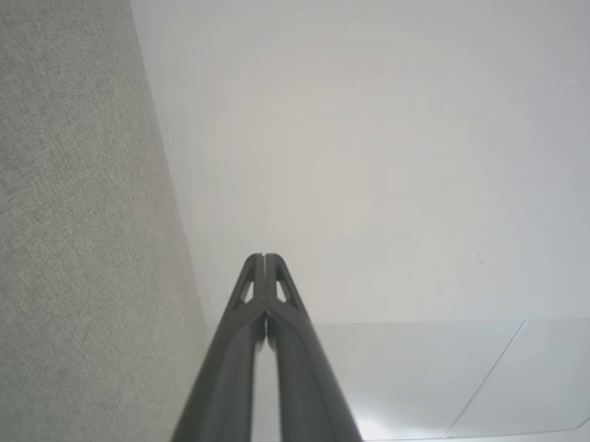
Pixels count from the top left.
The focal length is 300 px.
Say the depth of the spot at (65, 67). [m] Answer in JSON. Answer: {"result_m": 0.173}
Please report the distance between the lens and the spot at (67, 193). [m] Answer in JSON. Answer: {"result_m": 0.174}
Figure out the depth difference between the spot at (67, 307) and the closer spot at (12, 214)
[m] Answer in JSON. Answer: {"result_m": 0.037}
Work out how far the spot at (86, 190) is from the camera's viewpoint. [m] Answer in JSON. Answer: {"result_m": 0.192}
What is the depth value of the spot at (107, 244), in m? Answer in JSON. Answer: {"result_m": 0.213}
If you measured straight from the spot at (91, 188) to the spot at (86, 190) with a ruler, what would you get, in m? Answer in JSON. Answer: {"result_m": 0.006}
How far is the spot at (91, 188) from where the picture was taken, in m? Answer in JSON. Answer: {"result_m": 0.198}
